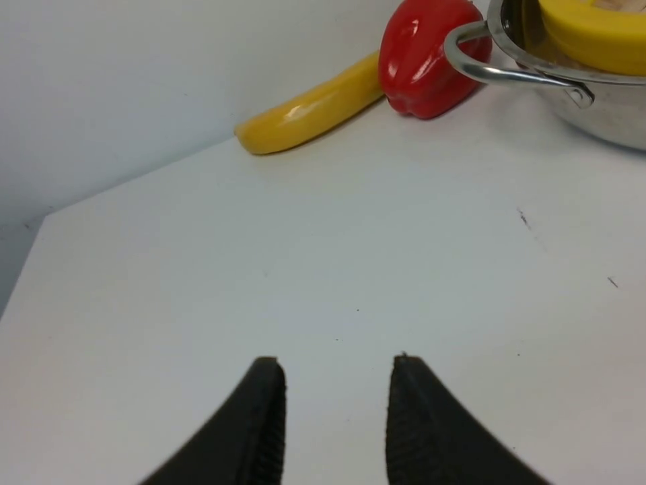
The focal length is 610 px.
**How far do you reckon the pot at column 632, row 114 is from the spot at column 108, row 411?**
The distance is about 0.307 meters.

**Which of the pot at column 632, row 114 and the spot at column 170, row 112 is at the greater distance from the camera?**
The spot at column 170, row 112 is the more distant one.

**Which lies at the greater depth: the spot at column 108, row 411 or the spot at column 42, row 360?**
I think the spot at column 42, row 360.

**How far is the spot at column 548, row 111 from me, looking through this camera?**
Maybe 0.386 meters.

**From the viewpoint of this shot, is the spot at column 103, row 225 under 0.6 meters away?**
Yes.

